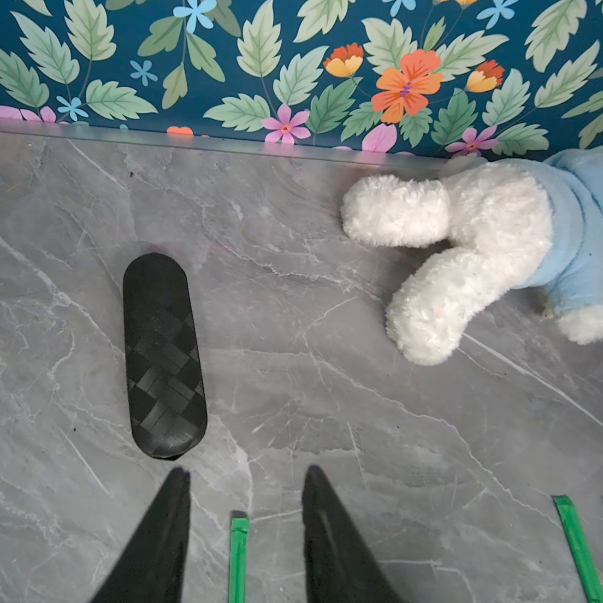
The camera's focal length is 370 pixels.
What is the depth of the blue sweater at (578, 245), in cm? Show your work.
Physical size ≈ 13.5 cm
Edge pixels: (577, 149), (579, 308)
Apparent size = sqrt((579 - 577)^2 + (308 - 149)^2) = 159 px
Depth = focal length * physical size / apparent size = 370 * 13.5 / 159 = 31.4 cm
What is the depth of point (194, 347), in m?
0.31
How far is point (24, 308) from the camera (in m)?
0.34
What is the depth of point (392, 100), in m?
0.41
